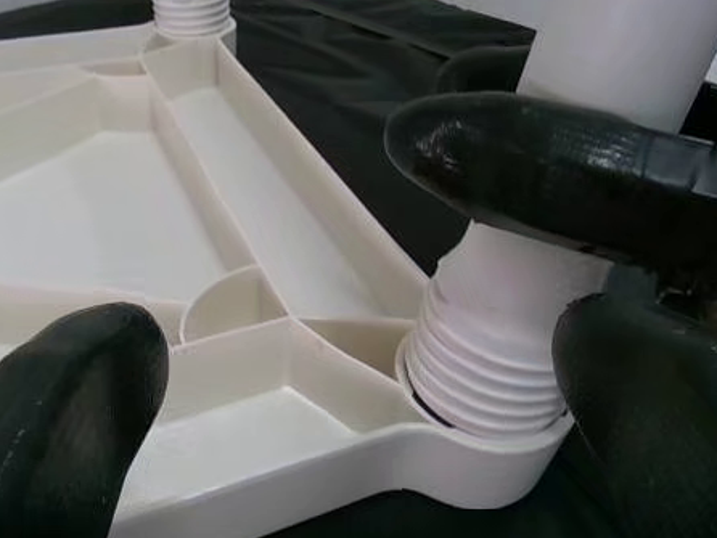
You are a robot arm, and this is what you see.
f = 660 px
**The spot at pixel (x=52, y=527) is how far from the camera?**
6.2 centimeters

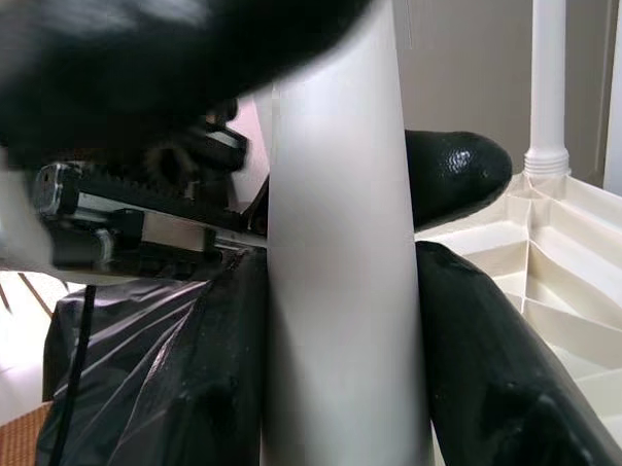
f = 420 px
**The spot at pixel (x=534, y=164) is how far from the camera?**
48.8 centimeters

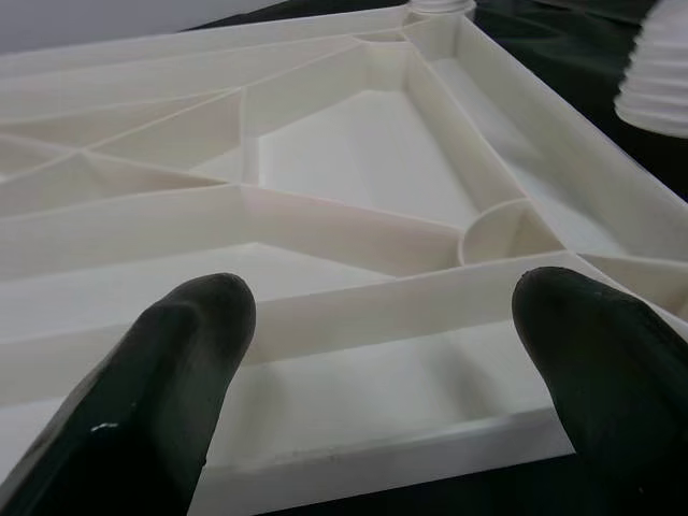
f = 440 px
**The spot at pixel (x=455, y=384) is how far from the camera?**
12.9 centimeters

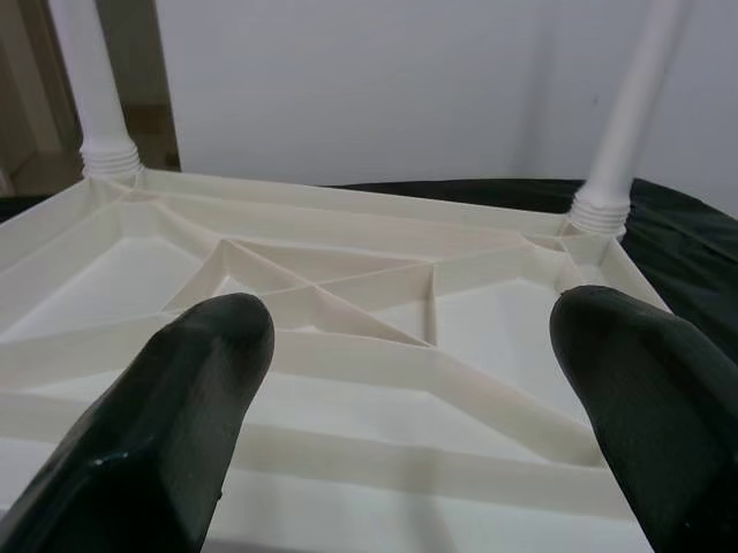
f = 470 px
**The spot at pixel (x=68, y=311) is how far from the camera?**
31.5 centimeters

